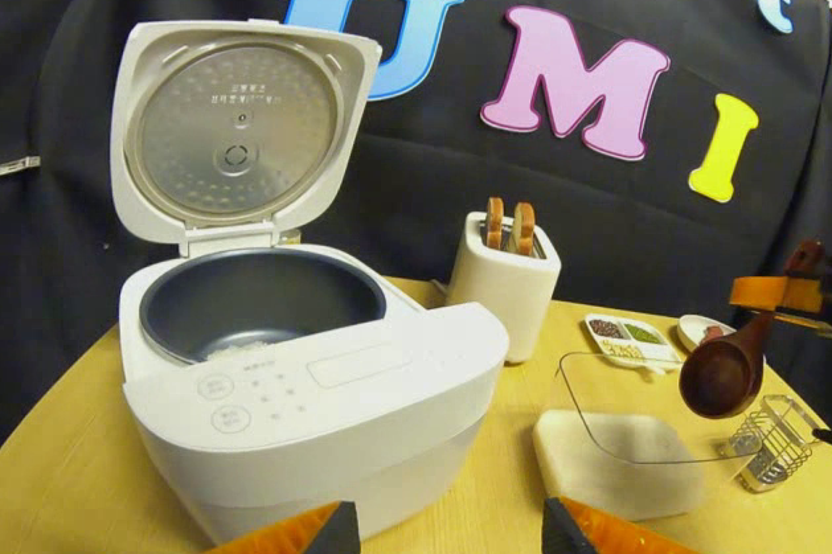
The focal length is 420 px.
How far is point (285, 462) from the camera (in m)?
0.173
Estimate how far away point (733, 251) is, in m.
0.858
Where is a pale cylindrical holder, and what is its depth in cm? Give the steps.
Location: (505, 279)
Edges: (451, 275), (549, 302)
Span in the image = √((549 - 451)² + (302 - 275)²) = 102 px
Real span ≈ 13.0 cm
Distance from the camera = focal length · real span / span in the image = 420 · 13.0 / 102 = 53.5 cm
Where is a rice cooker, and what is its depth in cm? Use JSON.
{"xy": [306, 389], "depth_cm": 19.1}
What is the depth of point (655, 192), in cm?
76.6
